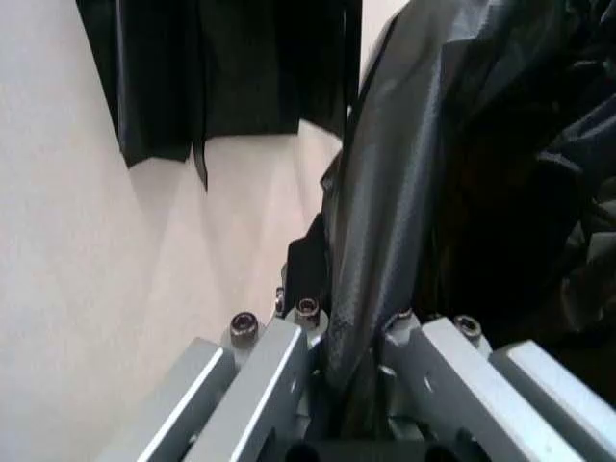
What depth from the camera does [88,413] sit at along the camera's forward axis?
0.371 metres

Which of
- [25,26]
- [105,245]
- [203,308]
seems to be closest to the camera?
[25,26]

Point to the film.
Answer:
[386, 241]

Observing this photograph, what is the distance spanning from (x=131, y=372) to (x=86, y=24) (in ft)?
0.971

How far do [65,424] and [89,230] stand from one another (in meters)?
0.184

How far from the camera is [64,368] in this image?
34.2 centimetres

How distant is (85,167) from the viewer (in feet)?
0.986

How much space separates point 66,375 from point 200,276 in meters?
0.164

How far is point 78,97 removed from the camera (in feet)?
0.923

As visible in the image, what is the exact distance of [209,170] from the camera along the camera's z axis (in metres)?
0.375

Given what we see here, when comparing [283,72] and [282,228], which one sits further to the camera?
[282,228]

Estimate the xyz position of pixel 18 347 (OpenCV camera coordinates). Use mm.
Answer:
(-291, 88, 312)

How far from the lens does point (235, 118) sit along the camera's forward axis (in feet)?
1.152

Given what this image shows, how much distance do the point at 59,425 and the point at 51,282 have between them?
13.9 cm

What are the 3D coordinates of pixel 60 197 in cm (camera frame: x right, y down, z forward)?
(-23.6, -2.5, 29.6)

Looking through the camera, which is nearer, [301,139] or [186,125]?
[186,125]

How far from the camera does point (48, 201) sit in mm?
292

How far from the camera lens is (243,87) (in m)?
0.341
